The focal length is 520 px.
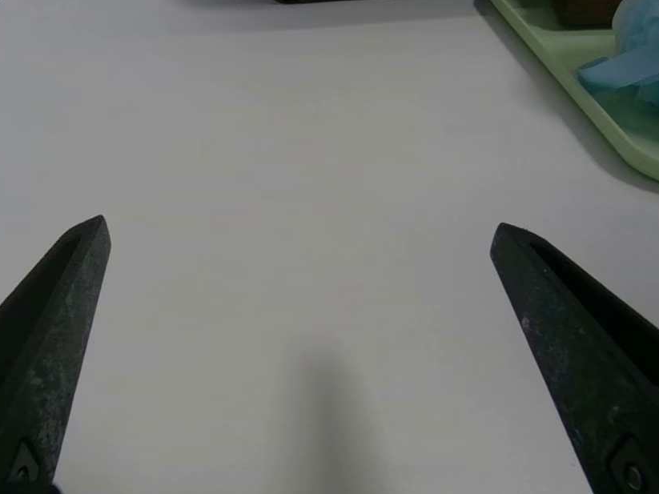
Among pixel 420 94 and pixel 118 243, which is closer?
pixel 118 243

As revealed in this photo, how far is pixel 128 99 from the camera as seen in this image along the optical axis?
0.328m

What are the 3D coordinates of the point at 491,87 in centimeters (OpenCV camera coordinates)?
(10.0, -10.0, 34.0)

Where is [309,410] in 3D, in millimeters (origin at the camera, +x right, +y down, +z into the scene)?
(-8, 58, 184)

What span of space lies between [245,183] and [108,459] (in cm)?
15.1

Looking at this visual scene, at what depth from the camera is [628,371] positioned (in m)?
0.086

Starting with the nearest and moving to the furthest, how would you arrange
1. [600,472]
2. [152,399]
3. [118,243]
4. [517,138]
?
1. [600,472]
2. [152,399]
3. [118,243]
4. [517,138]

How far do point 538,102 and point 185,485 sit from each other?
290 millimetres

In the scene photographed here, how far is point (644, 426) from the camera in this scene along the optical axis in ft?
0.266

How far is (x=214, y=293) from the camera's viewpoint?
0.719 ft

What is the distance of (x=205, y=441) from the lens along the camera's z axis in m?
0.174

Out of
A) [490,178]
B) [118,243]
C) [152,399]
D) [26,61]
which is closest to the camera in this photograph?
[152,399]

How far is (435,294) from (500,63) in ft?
0.689

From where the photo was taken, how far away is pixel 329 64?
1.189 feet

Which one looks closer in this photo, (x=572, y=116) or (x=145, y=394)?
(x=145, y=394)

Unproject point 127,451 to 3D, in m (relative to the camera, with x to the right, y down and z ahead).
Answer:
(-0.070, 0.071, 0.169)

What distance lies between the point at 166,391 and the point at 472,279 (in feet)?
0.441

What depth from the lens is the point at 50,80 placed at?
1.135 ft

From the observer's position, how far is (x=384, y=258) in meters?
0.237

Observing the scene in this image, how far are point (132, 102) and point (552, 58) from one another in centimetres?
27.0

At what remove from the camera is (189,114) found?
31.6 cm

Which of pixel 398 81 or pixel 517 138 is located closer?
pixel 517 138

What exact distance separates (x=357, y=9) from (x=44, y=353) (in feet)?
1.359
